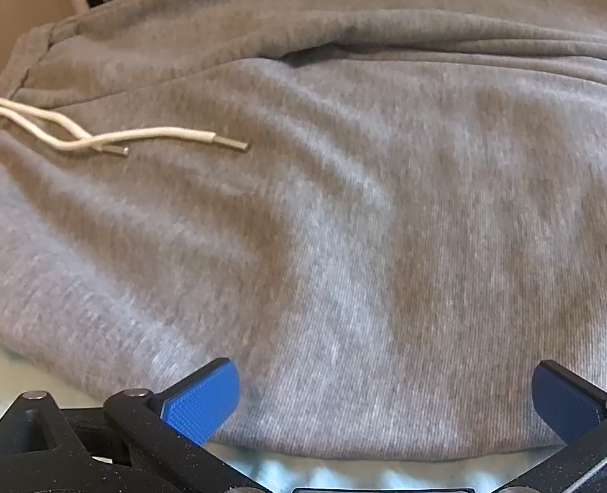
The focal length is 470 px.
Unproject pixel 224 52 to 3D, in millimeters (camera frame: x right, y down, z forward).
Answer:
(-57, -130, 296)

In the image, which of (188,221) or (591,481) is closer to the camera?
(591,481)

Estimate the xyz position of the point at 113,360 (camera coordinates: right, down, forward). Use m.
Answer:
(-0.079, 0.045, 0.178)

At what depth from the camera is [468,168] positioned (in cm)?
23.3

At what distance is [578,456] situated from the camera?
6.3cm

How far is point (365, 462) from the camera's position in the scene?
16.7 centimetres

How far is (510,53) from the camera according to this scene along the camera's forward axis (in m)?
0.286

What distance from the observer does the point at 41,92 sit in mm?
332

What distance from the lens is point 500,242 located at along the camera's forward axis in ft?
0.680

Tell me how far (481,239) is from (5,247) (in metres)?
0.239

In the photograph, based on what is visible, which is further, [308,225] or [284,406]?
[308,225]

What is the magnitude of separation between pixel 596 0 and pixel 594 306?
0.340 meters

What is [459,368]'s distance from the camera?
18.0 cm

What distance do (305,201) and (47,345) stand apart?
13.9cm

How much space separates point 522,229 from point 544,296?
1.44 inches

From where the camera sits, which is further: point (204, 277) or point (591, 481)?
point (204, 277)

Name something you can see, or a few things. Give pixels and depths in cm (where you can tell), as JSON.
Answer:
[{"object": "pants", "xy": [412, 188], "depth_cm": 23.4}, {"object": "white cord", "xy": [102, 142]}]

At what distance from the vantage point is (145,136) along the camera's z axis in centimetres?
27.6
